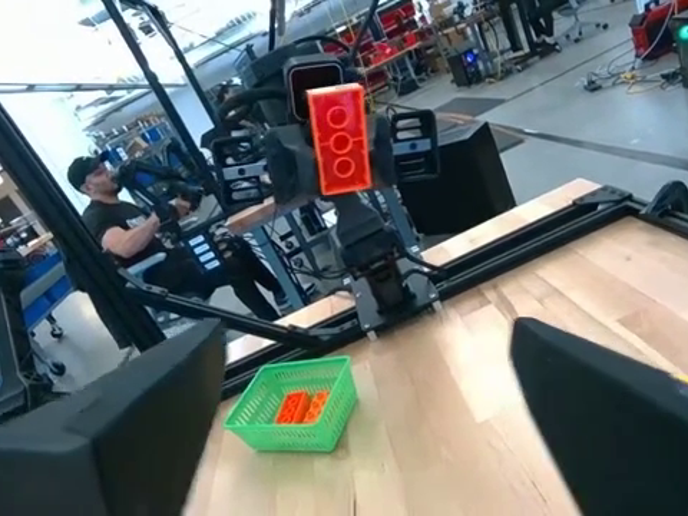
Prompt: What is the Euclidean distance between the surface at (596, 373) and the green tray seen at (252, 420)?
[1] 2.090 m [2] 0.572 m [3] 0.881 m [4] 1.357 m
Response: 2

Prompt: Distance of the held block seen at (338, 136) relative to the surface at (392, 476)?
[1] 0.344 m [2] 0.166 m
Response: 1

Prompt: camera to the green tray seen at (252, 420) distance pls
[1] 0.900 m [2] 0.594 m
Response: 2

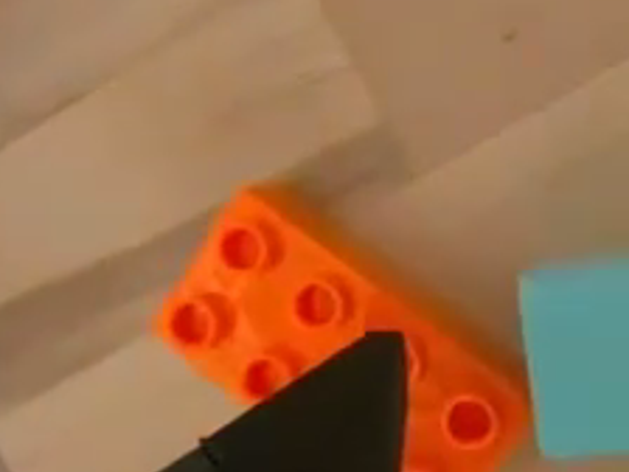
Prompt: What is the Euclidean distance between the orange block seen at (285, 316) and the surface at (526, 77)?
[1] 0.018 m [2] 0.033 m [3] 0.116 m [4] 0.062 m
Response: 4

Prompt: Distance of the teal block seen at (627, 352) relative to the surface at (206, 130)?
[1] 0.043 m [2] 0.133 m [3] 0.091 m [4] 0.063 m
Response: 3

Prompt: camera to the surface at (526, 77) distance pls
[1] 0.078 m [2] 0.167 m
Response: 2

